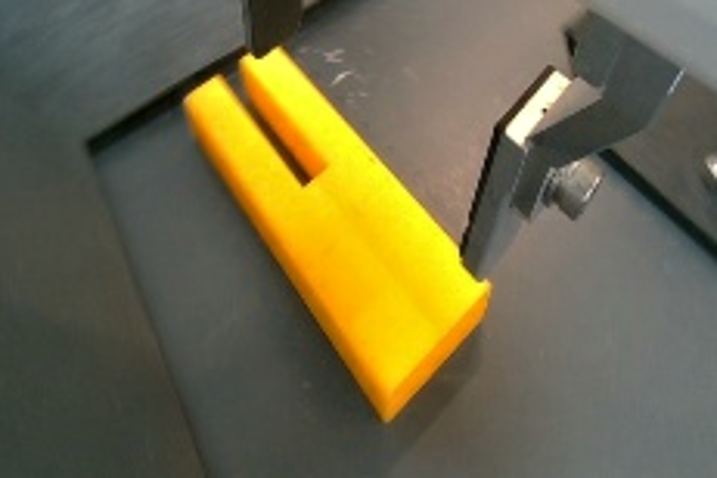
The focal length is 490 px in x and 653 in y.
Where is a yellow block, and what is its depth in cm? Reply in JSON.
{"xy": [386, 284], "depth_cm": 18.3}
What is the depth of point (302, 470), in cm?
17.3
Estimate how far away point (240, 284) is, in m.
0.210
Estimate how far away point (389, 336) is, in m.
0.173
